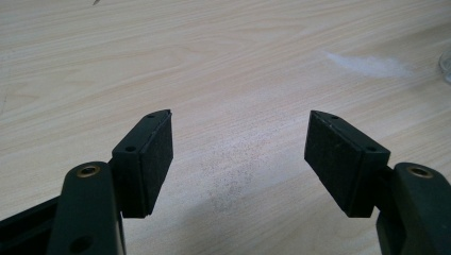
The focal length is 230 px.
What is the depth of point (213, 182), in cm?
13.4
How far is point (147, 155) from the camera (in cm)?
7.6
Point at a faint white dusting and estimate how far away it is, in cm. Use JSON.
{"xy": [371, 66], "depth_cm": 19.1}
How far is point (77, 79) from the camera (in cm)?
18.9
